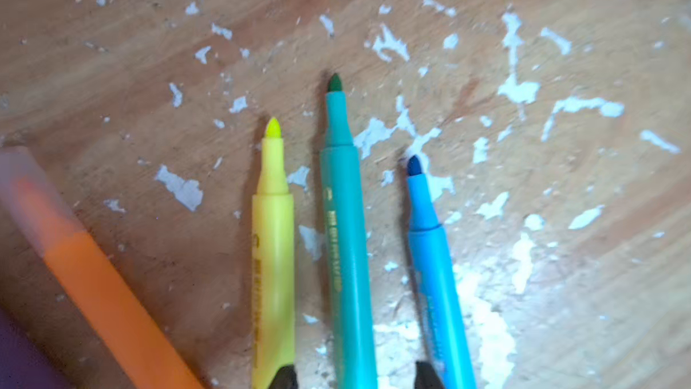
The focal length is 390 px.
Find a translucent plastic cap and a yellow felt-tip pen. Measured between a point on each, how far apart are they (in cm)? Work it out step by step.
Translucent plastic cap: at (12, 174), depth ≈ 13.2 cm
Yellow felt-tip pen: at (272, 200), depth ≈ 13.9 cm
Difference in the image plane ≈ 8.8 cm
Depth difference = 13.9 - 13.2 = 0.7 cm
Total distance = √(difference in the image plane² + depth difference²) = √(8.8² + 0.7²) = 8.8 cm
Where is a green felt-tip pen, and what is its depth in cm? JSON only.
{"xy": [344, 217], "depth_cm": 14.2}
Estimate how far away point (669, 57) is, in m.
0.17
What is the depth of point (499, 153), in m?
0.16
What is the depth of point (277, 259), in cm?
13.9
